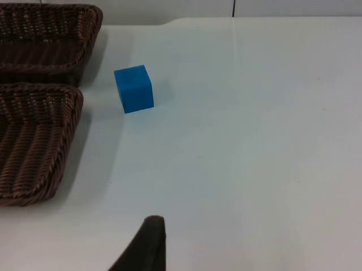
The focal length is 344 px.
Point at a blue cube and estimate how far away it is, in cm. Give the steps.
Position in the image: (134, 89)
Edges: (129, 67), (140, 110)
Size in pixels = √((140 - 129)² + (110 - 67)²) = 44 px
Physical size ≈ 6.8 cm
Depth = focal length · physical size / size in pixels = 344 · 6.8 / 44 = 53.2 cm
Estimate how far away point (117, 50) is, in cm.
65.8
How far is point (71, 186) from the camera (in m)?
0.460
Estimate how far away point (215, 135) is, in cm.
51.3
